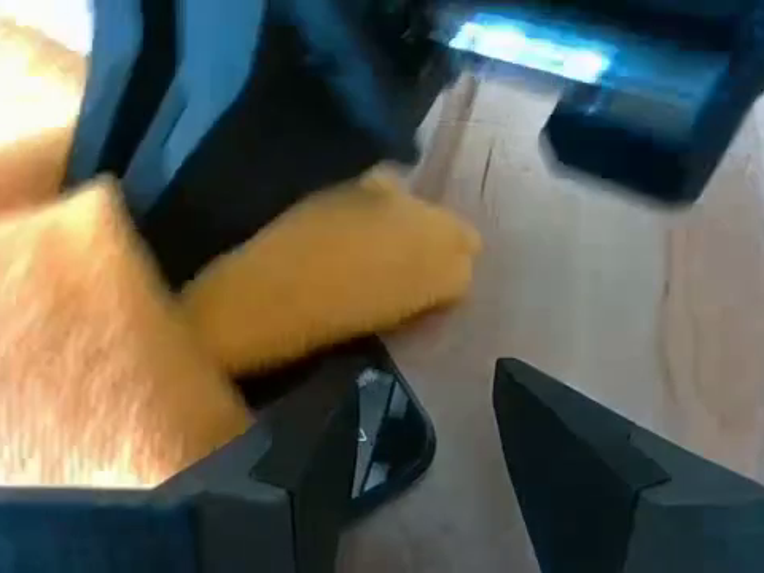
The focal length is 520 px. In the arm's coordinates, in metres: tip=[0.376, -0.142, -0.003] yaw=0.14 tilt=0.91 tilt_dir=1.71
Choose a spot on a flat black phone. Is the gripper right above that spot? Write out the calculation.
Flat black phone: pixel (381, 438)
Spot straight below the gripper: (421, 392)
Offset right in the image ≈ -0.009 m
Offset up in the image ≈ -0.010 m
Image right, in the arm's axes = (cos(yaw), sin(yaw)) = (cos(0.14), sin(0.14)) = (0.990, 0.140)
Image up, in the arm's axes = (-sin(yaw), cos(yaw)) = (-0.140, 0.990)
Move = offset right × image right + offset up × image up = -0.009 × (0.990, 0.140) + (-0.010) × (-0.140, 0.990) = (-0.008, -0.011) m
New position = tip + move = (0.376, -0.142) + (-0.008, -0.011) = (0.368, -0.153) m
Distance to move = √((-0.008)² + (-0.011)²) = 0.014 m
Lined up (within 0.02 m)? 0.014 < 0.02, so yes
